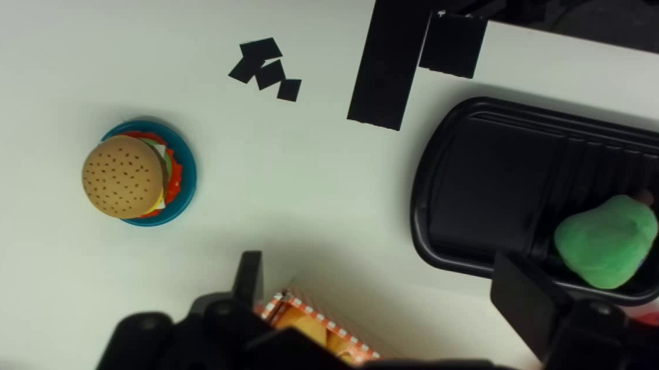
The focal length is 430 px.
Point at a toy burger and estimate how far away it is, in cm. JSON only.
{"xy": [126, 178], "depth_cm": 34.7}
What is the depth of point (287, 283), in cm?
43.3
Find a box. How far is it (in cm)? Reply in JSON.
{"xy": [320, 317], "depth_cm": 33.1}
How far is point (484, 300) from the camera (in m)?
0.431
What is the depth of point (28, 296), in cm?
44.5
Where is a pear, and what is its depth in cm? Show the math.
Pixel: (609, 242)
Endpoints: (594, 207), (628, 280)
Apparent size = √((628 − 594)² + (280 − 207)²) = 81 px
True size ≈ 6.6 cm
Depth = focal length × true size ÷ apparent size = 430 × 6.6 ÷ 81 = 35.0 cm
